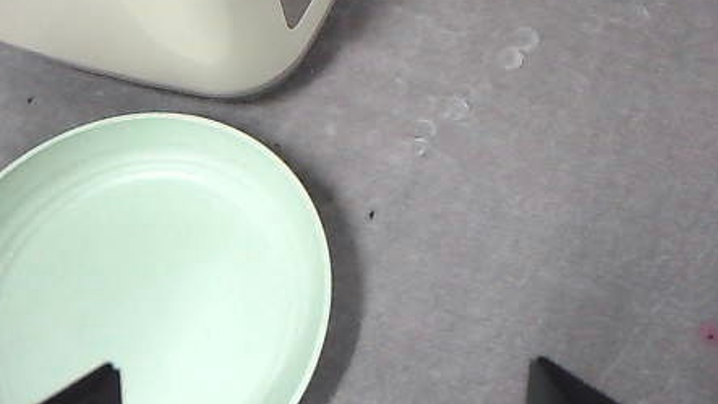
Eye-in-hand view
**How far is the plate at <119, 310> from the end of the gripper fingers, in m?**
The plate at <119, 310> is 0.258 m away.

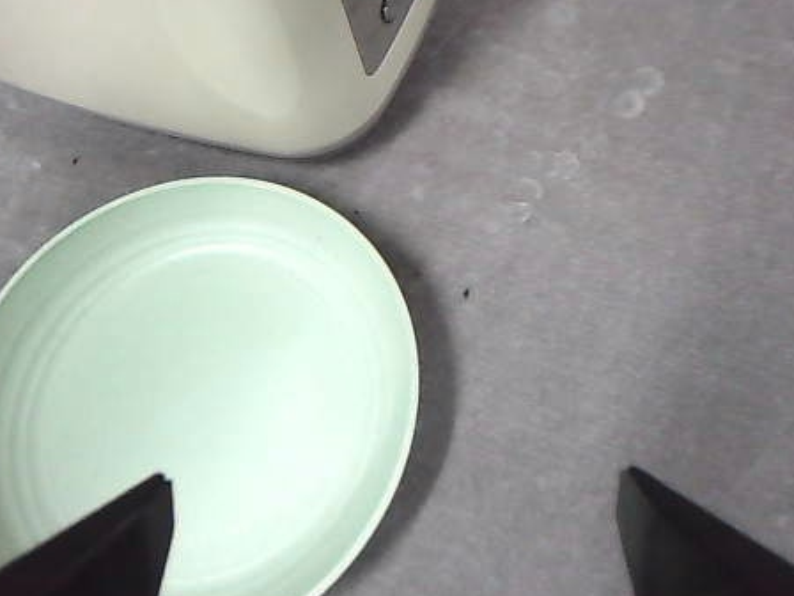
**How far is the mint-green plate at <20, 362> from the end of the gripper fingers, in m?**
The mint-green plate at <20, 362> is 0.285 m away.

